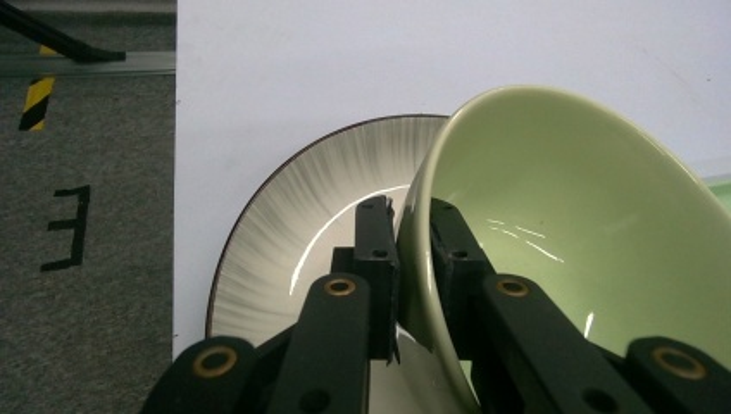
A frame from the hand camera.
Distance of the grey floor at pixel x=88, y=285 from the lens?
I'd say 69.0 centimeters.
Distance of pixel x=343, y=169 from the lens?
I'd say 16.9 centimeters.
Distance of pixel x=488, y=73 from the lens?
I'd say 25.6 centimeters.
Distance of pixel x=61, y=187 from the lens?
I'd say 78.2 centimeters.
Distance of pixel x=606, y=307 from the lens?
I'd say 14.8 centimeters.
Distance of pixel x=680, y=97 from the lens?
I'd say 27.6 centimeters.
